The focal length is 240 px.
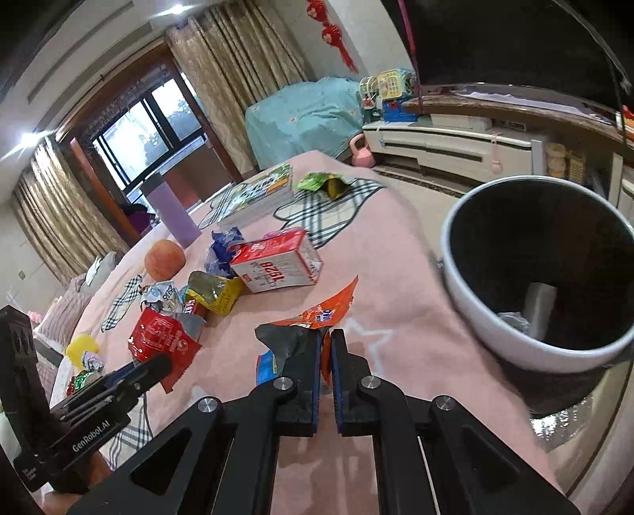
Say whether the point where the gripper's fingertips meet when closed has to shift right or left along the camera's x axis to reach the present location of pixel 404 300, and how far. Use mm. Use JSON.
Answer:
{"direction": "right", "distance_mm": 60}

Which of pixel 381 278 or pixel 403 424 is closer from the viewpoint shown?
pixel 403 424

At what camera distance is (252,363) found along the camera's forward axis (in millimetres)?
198

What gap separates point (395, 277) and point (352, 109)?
165.3cm

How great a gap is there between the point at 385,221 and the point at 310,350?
198mm

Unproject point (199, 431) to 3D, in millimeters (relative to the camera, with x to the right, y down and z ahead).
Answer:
(-35, 45, 52)

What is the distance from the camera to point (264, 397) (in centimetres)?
7.0

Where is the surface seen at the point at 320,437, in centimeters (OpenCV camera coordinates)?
(-0.1, 10.6, 13.0)

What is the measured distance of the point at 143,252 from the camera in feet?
4.51

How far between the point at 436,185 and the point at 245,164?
72.99 inches

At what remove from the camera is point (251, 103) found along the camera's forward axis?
75.25 inches

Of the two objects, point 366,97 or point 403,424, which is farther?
point 366,97

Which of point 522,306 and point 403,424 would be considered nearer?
point 403,424

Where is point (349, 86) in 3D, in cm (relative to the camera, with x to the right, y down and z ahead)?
(19.3, -130.7, 135.4)

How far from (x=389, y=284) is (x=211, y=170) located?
12.862 feet

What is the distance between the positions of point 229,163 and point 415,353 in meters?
2.64

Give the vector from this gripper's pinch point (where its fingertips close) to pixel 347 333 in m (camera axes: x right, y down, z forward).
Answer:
(0.018, 0.011, 0.053)

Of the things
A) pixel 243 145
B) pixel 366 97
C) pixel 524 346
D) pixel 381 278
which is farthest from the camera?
pixel 243 145

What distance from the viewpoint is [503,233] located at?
217 mm

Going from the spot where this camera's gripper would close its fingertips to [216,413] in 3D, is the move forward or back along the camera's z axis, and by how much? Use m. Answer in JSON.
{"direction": "back", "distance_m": 0.069}

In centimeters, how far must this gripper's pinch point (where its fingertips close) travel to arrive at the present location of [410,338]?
6.3

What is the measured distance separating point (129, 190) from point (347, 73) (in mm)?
3619

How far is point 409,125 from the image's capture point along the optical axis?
3.611ft

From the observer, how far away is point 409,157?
1.25 metres

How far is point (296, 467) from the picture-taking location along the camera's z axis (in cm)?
11.9

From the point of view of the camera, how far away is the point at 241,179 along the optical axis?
2.33m

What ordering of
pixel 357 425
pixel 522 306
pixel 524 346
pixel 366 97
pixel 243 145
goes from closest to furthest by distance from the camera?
pixel 357 425, pixel 524 346, pixel 522 306, pixel 366 97, pixel 243 145
